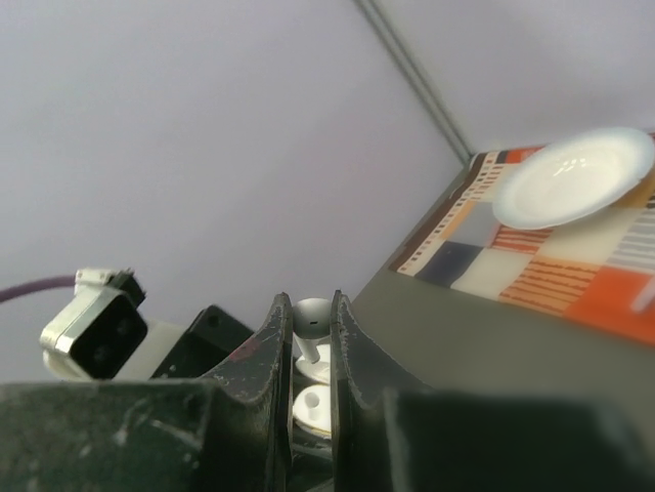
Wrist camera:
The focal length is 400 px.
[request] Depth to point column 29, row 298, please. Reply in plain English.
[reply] The depth is 58.0 centimeters.
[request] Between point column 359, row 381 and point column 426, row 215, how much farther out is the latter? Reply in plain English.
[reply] By about 75.3 centimeters.
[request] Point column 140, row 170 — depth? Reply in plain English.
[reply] 63.9 centimeters from the camera.
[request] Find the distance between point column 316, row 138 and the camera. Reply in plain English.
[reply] Estimated at 76.4 centimeters.
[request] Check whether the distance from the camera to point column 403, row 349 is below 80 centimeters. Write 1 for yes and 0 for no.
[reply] 1
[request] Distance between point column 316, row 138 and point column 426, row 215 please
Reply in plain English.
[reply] Straight line: 27.2 centimeters.
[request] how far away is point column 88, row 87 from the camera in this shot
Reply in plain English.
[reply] Around 59.6 centimeters.
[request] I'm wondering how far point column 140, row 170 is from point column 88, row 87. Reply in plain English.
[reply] About 13.8 centimeters apart.
